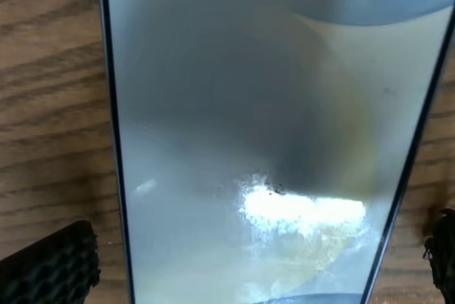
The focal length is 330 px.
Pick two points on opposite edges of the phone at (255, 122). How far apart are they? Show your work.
True size ≈ 8.0 cm
Opposite edges: (112, 122), (424, 122)
Apparent size = 424 − 112 = 312 px
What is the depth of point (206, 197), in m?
0.088
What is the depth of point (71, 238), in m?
0.082
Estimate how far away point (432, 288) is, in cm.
10.9
